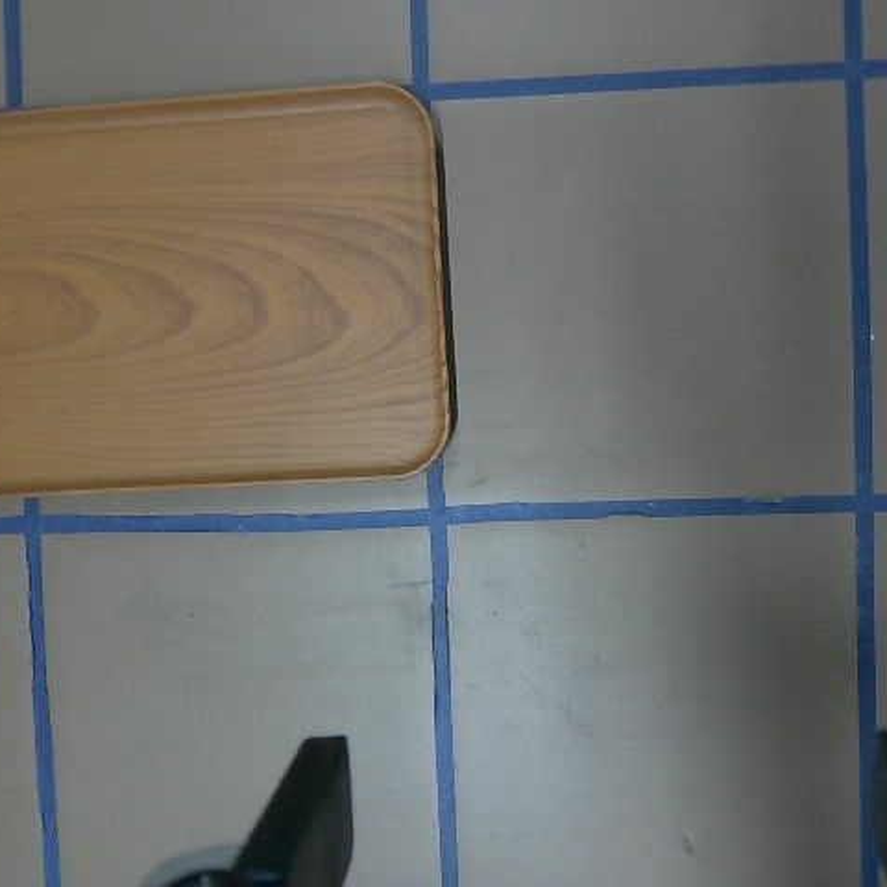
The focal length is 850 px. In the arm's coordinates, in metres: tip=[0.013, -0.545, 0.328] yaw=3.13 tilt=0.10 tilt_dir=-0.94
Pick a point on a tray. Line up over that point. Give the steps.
Tray: at (194, 285)
Where the gripper would land: (597, 532)
Offset right in the picture ≈ -0.230 m
Offset up in the picture ≈ 0.145 m
Picture right, in the arm's axes = (cos(yaw), sin(yaw)) = (cos(3.13), sin(3.13)) = (-1.000, 0.012)
Picture up, in the arm's axes = (-sin(yaw), cos(yaw)) = (-0.012, -1.000)
Move = offset right · picture right + offset up · picture up = -0.230 · (-1.000, 0.012) + 0.145 · (-0.012, -1.000) = (0.228, -0.148) m
Target = tip + move = (0.013, -0.545) + (0.228, -0.148) = (0.241, -0.693) m
Length of the move = √(0.228² + (-0.148)²) = 0.272 m
Lined up to begin with (within 0.02 m)? 0.272 ≥ 0.02, so no
